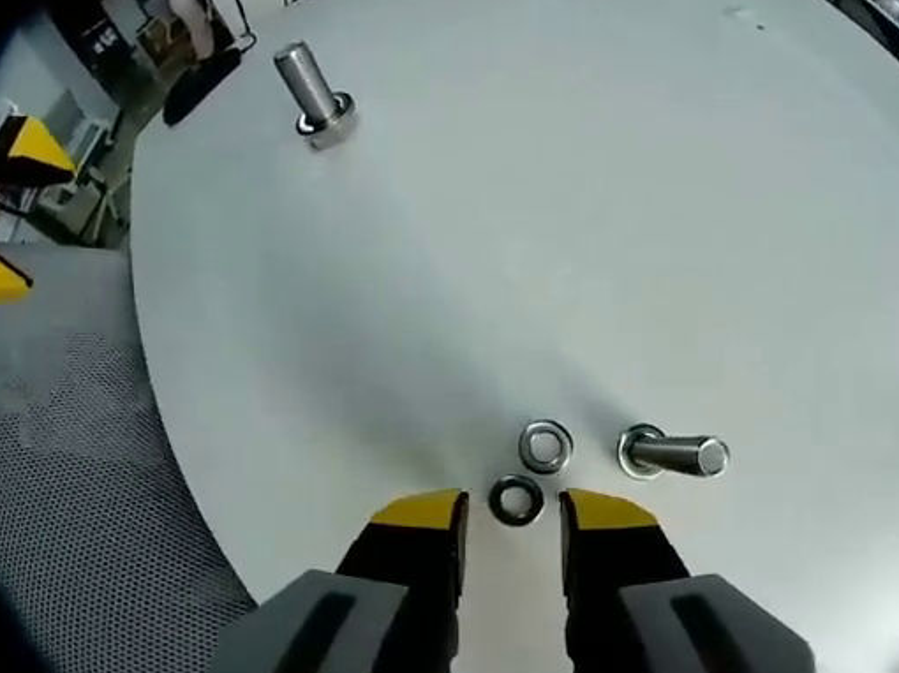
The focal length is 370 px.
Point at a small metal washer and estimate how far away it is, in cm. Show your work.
Pixel: (540, 428)
Opposite edges: (525, 427), (564, 466)
Size in the image = √((564 - 525)² + (466 - 427)²) = 55 px
Actual size ≈ 2.0 cm
Depth = focal length × actual size / size in the image = 370 × 2.0 / 55 = 13.5 cm
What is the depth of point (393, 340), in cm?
14.4
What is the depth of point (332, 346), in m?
0.146
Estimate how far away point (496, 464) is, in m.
0.128
